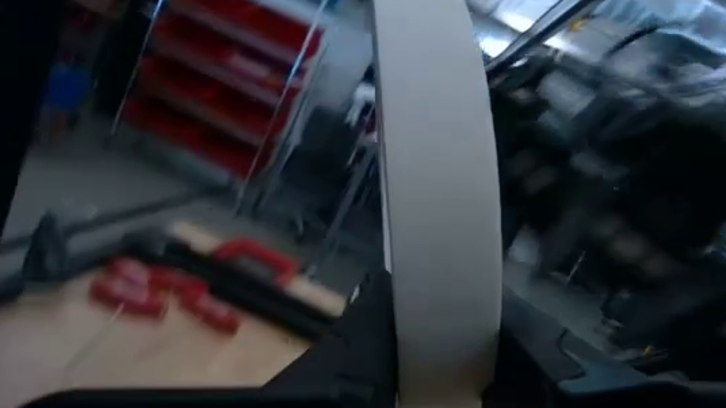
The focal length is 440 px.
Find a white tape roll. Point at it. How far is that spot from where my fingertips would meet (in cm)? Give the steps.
Where the fingertips would meet: pixel (429, 293), depth ≈ 11.0 cm
White tape roll: pixel (438, 157), depth ≈ 7.6 cm
Forward = object depth - fingertip depth = 7.6 - 11.0 = -3.4 cm
Right of the fingertips ≈ -0.2 cm
Down from the fingertips ≈ -2.9 cm
Distance = sqrt(forward^2 + right^2 + down^2) = sqrt((-3.4)^2 + (-0.2)^2 + (-2.9)^2) = 4.5 cm
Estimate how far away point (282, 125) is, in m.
3.453
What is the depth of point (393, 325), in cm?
7.8
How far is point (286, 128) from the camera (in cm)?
348.8
